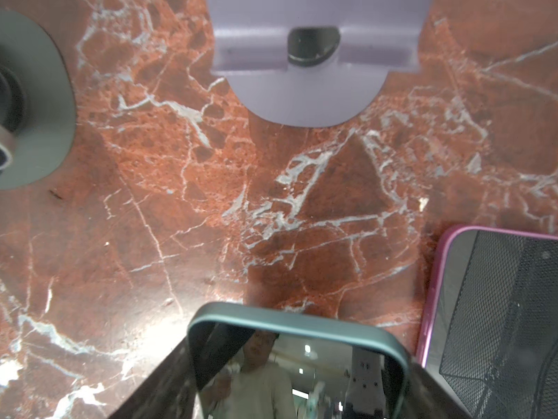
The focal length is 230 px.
- How far away does the pink phone located at (522,308) sit from the point where this was shot?
- Around 10.5cm.
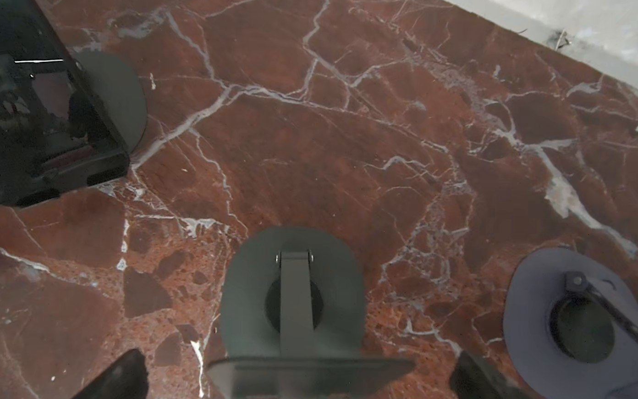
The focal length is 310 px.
- How far away does the empty grey phone stand located at (292,286) sit from the point where this was shot?
- Around 15.9cm.
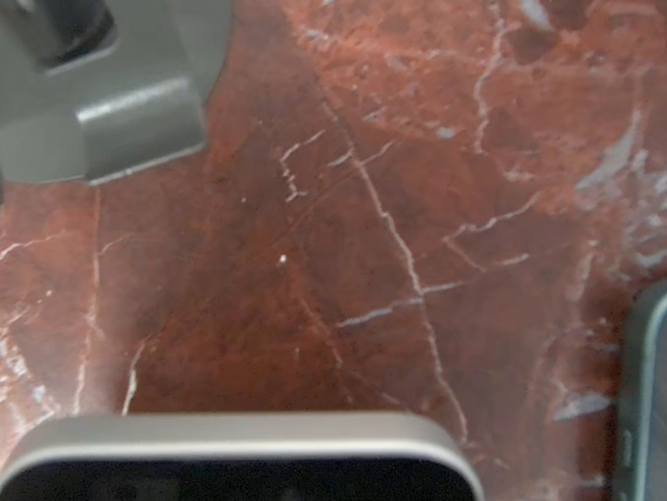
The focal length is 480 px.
- How far away does pixel (539,357) sit from the point where this was shot?
- Around 12.0cm.
